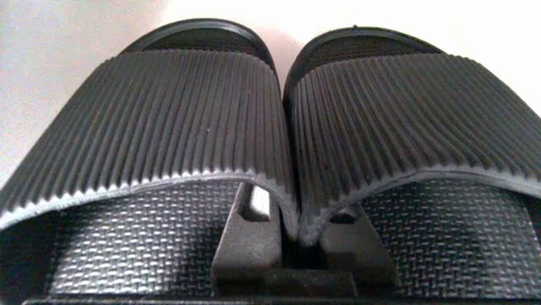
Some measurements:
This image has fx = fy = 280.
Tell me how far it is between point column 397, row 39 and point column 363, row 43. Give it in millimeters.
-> 21 mm
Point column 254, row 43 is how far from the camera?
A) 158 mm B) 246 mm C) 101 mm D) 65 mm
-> A) 158 mm
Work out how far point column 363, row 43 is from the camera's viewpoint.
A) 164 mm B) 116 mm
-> A) 164 mm
